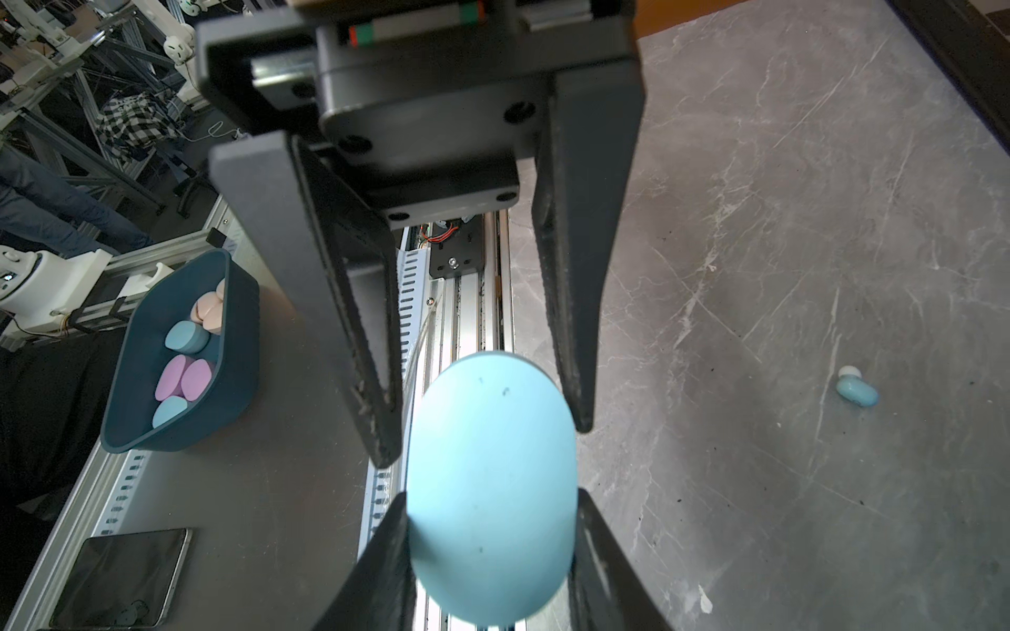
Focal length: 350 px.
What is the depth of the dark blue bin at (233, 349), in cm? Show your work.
Actual size ≈ 25.0 cm
Opposite edges: (167, 450), (219, 249)
Apparent size = √((219 - 167)² + (450 - 249)²) = 208 px
Depth = focal length × actual size / apparent size = 350 × 25.0 / 208 = 42.1 cm
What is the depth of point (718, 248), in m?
0.343
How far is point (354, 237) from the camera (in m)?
0.102
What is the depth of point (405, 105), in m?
0.076
